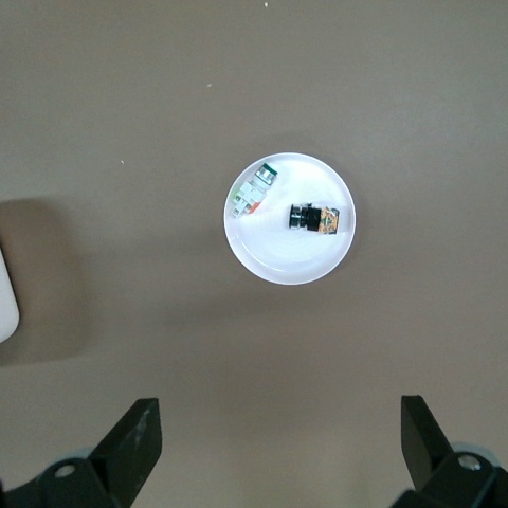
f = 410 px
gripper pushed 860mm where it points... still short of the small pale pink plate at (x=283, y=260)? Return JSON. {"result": false}
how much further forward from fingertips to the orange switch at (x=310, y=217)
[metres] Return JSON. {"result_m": 0.407}
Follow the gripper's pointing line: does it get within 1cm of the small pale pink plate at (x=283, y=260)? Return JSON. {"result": false}
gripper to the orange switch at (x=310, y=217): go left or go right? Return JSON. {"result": "right"}
